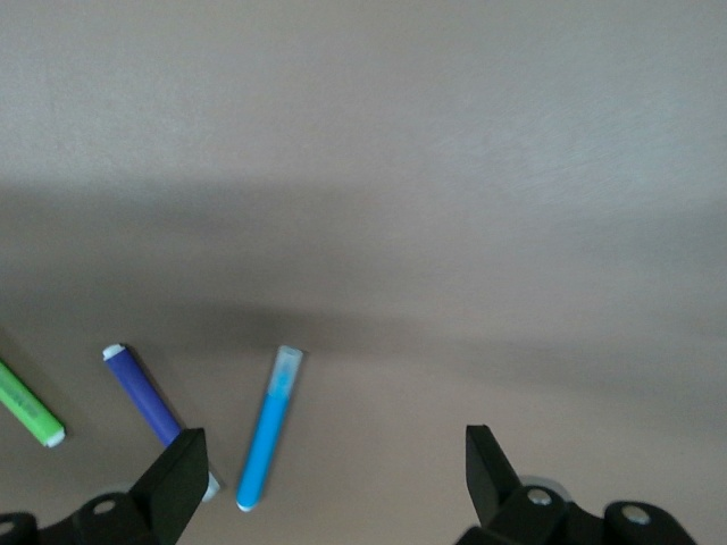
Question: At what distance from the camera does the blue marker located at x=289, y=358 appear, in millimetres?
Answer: 304 mm

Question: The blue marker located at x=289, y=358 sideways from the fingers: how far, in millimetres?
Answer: 41 mm to the left

